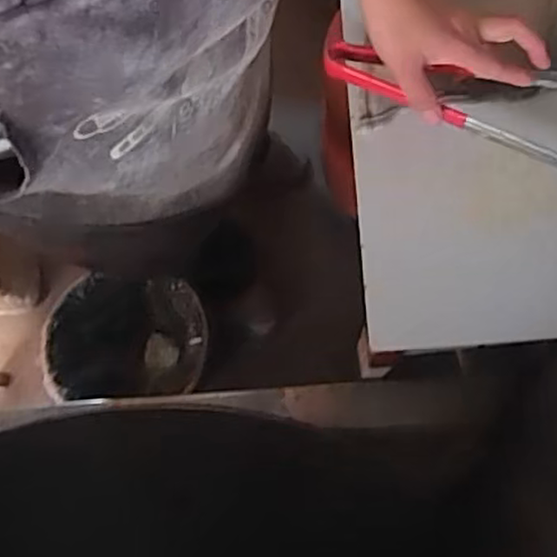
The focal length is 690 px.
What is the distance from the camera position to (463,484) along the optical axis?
632mm

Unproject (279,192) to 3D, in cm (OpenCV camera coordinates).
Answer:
(0.7, -17.6, 138.0)

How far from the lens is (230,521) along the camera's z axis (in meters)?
0.72

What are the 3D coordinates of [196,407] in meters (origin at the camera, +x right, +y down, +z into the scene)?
(-0.085, 0.136, 0.771)

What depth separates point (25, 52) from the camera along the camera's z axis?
243 millimetres

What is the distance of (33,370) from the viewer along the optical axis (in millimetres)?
1426

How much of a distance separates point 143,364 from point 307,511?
66.4 cm

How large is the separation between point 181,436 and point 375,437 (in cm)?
20.6

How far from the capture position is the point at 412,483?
66.3 cm

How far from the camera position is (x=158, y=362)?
1301mm

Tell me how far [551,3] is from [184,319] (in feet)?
2.41

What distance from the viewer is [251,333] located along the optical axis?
1320 mm

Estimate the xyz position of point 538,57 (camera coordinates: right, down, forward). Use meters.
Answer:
(0.204, -0.173, 0.512)

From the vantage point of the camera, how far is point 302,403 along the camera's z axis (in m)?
0.75

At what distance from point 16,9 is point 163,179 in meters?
0.30

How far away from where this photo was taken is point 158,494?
2.417 ft
